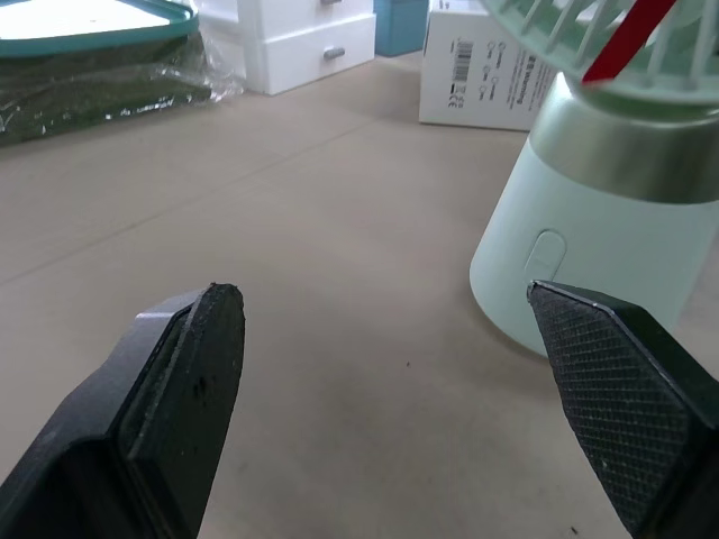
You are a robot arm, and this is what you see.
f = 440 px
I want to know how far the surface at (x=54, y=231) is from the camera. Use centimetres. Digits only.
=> 23.9
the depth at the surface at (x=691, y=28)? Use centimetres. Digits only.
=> 9.6
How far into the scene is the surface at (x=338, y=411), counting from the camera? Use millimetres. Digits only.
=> 157
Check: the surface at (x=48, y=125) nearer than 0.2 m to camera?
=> no
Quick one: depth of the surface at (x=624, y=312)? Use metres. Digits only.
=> 0.074
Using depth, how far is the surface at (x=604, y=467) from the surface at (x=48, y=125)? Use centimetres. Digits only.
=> 38.4
